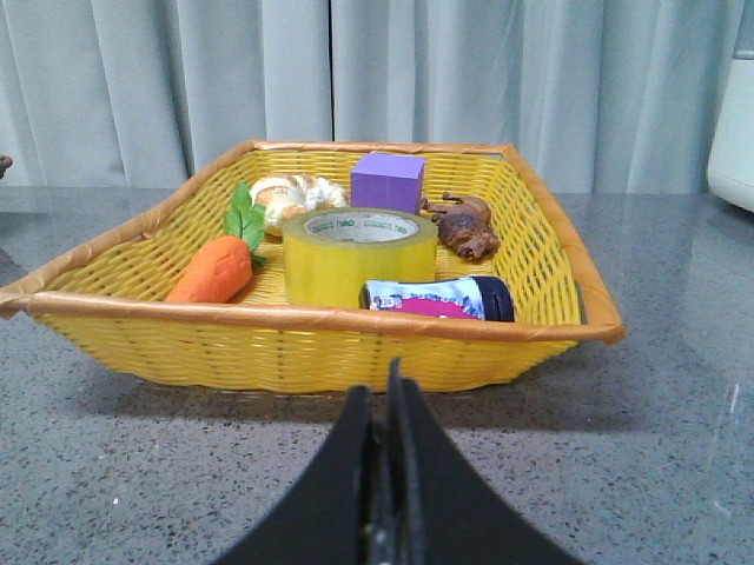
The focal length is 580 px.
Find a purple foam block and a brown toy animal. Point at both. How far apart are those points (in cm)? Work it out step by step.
Purple foam block: pixel (389, 180), depth ~ 50.4 cm
Brown toy animal: pixel (465, 224), depth ~ 47.9 cm
Offset across the image ~ 7.4 cm
Depth offset = 50.4 - 47.9 = 2.5 cm
Straight-line distance = sqrt(offset across the image**2 + depth offset**2) = sqrt(7.4**2 + 2.5**2) = 7.8 cm
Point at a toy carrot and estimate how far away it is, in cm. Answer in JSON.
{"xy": [213, 270], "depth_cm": 38.7}
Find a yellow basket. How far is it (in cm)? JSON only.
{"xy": [295, 340], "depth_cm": 26.4}
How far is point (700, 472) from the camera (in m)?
0.254
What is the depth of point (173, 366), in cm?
29.1
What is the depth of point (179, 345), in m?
0.273
